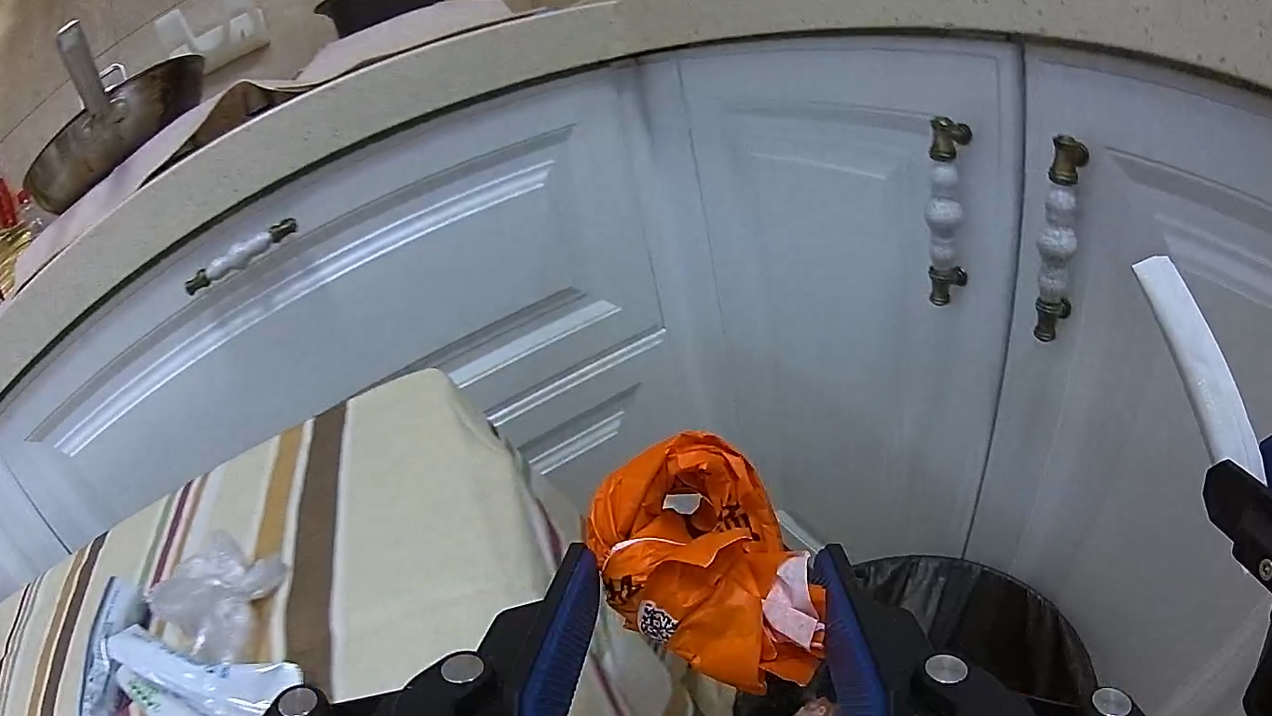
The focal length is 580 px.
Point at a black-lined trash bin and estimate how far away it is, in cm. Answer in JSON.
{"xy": [987, 609], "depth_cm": 41.2}
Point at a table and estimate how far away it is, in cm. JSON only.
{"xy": [409, 488], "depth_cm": 25.6}
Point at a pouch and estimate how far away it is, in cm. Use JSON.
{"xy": [1192, 366], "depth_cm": 11.7}
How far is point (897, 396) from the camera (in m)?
0.450
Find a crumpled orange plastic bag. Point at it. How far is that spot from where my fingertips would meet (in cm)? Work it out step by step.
Where the fingertips would meet: pixel (707, 569), depth ~ 13.1 cm
Crumpled orange plastic bag: pixel (693, 543), depth ~ 10.8 cm
Forward = object depth - fingertip depth = 10.8 - 13.1 = -2.3 cm
Right of the fingertips ~ -0.3 cm
Down from the fingertips ~ -1.1 cm
Total distance = sqrt(forward**2 + right**2 + down**2) = sqrt((-2.3)**2 + (-0.3)**2 + (-1.1)**2) = 2.6 cm
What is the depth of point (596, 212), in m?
0.558
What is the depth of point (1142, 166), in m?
0.205
